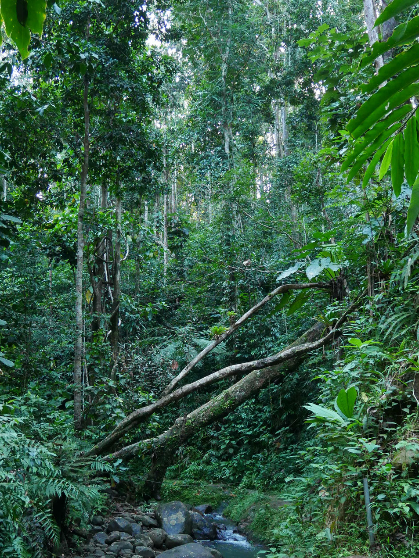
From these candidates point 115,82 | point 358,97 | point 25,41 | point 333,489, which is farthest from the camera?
point 115,82

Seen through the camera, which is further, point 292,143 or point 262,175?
point 262,175

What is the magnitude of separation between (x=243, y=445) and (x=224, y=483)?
0.94 m

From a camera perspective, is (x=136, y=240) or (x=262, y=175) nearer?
(x=136, y=240)

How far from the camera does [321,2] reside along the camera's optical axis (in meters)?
18.2

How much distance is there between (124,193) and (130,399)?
15.6ft

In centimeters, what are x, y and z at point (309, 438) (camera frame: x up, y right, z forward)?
(-304, 189, 980)

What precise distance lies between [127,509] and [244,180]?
8673 millimetres

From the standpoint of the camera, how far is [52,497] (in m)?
6.14

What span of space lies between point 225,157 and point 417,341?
13280 millimetres

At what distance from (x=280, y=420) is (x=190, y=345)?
8.76 ft

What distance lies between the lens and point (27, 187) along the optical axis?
8.85m

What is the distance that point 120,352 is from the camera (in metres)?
10.4

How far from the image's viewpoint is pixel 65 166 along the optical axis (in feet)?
31.8

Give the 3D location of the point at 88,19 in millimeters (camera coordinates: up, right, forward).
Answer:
(4376, -2070, 9162)

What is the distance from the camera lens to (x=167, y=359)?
11.3 meters

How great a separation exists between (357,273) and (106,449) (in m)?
4.83

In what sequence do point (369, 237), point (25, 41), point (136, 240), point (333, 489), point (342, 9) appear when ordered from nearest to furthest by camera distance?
point (25, 41) → point (333, 489) → point (369, 237) → point (136, 240) → point (342, 9)

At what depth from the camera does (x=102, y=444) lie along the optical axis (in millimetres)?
8088

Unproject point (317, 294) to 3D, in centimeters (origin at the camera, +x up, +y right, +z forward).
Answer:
(-25, 167, 819)

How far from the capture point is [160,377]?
10458 mm

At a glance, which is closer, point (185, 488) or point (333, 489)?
point (333, 489)

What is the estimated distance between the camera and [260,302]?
328 inches
